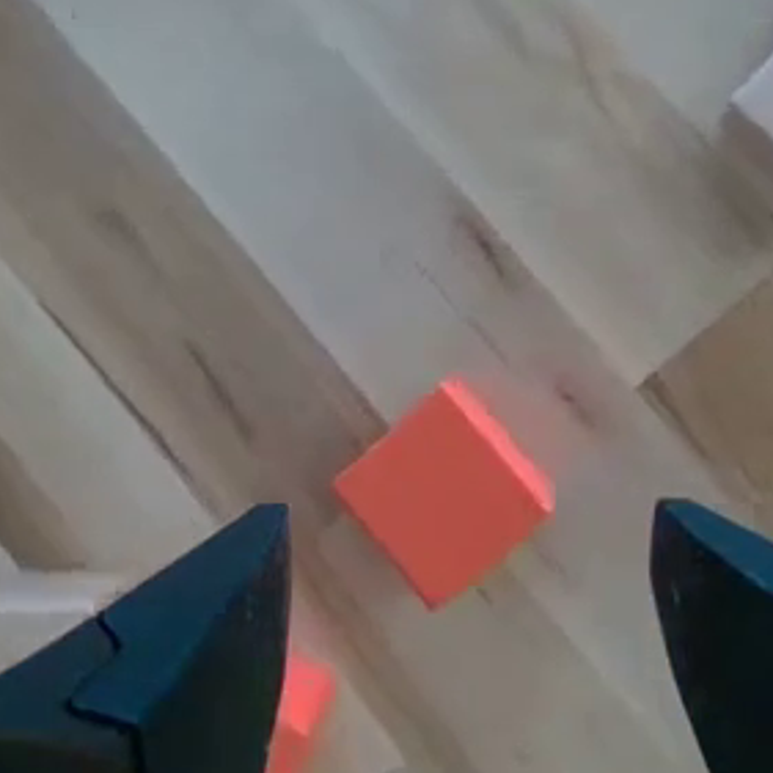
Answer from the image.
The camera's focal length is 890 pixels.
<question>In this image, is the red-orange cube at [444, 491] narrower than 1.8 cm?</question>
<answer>no</answer>
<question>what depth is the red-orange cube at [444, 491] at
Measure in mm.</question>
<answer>About 162 mm.</answer>
